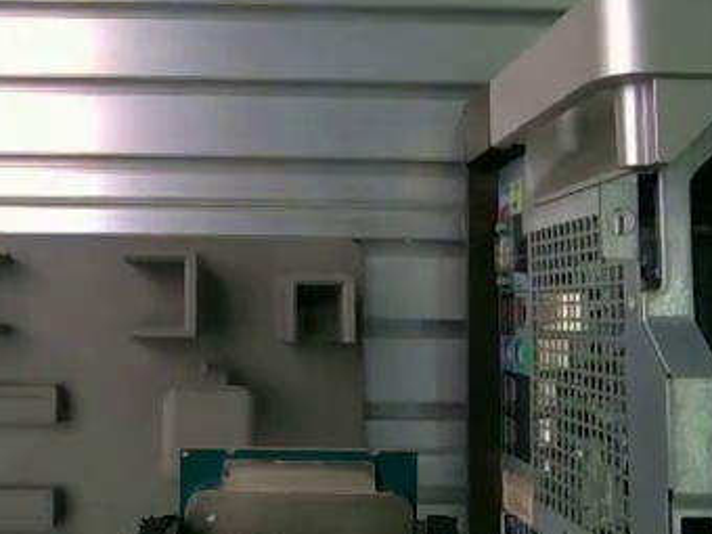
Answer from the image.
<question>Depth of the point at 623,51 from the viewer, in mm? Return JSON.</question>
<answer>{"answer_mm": 259}</answer>
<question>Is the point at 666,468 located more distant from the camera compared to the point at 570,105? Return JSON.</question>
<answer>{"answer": false}</answer>
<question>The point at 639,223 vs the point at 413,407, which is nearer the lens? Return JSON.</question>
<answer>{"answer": "point at 639,223"}</answer>
